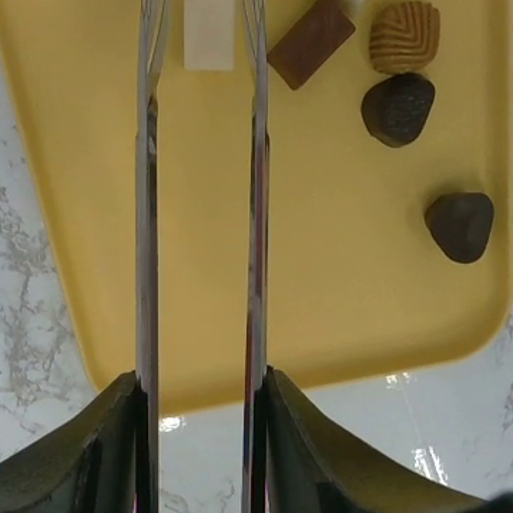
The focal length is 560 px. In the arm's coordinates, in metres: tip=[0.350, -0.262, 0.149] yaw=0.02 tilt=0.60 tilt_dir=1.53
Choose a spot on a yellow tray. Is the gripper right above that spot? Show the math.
Yellow tray: pixel (366, 301)
Where the gripper would land: (191, 274)
Error right in the image ≈ 0.091 m
Error up in the image ≈ -0.015 m
Image right, in the arm's axes = (cos(yaw), sin(yaw)) = (cos(0.02), sin(0.02)) = (1.000, 0.020)
Image up, in the arm's axes = (-sin(yaw), cos(yaw)) = (-0.020, 1.000)
Move = error right × image right + error up × image up = 0.091 × (1.000, 0.020) + (-0.015) × (-0.020, 1.000) = (0.091, -0.013) m
Goal = tip + move = (0.350, -0.262) + (0.091, -0.013) = (0.441, -0.275) m
Distance to move = √(0.091² + (-0.013)²) = 0.092 m
Lined up (within 0.02 m)? 0.092 ≥ 0.02, so no
